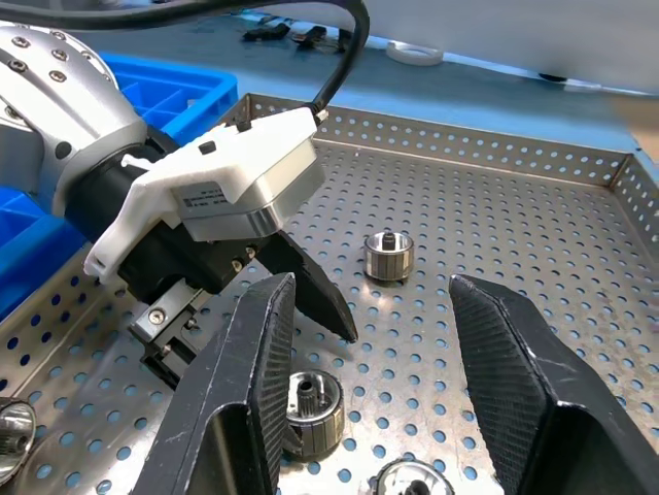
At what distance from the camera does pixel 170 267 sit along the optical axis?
0.183 metres

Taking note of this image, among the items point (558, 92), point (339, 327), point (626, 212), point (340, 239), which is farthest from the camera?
point (558, 92)

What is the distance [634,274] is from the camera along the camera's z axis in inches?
12.71

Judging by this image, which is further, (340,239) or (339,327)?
(340,239)

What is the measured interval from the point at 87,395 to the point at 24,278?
6.9 cm

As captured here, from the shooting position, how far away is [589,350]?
0.264 metres

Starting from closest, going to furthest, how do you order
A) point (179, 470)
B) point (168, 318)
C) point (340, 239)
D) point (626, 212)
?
point (179, 470), point (168, 318), point (340, 239), point (626, 212)

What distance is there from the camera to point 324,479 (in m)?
0.193

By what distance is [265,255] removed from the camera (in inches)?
9.10

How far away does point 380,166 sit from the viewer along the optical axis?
1.391 ft

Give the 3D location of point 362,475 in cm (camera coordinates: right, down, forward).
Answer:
(2.0, 10.8, 19.5)

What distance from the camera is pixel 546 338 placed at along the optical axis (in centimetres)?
7.0

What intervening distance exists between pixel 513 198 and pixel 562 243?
0.070 m

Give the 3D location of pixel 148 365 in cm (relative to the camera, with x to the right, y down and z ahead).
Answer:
(-8.2, 5.5, 19.4)

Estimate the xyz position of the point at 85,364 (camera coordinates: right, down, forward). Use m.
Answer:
(-0.131, 0.063, 0.226)

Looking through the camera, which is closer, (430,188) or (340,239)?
(340,239)

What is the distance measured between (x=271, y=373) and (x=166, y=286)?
136mm

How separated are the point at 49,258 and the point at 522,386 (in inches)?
9.50

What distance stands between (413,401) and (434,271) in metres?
0.110

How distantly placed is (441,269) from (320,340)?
0.116 metres

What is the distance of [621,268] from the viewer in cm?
32.9

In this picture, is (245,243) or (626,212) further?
(626,212)

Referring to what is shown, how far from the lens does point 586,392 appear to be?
0.201ft
